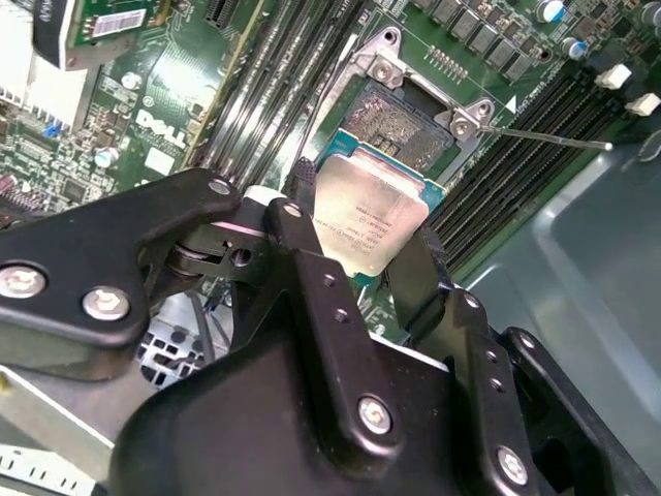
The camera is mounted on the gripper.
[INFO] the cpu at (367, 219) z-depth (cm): 14.9
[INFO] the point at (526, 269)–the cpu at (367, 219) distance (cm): 11.1
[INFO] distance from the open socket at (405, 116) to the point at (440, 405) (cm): 14.9
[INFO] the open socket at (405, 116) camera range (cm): 19.6
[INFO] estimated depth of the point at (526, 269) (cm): 21.2
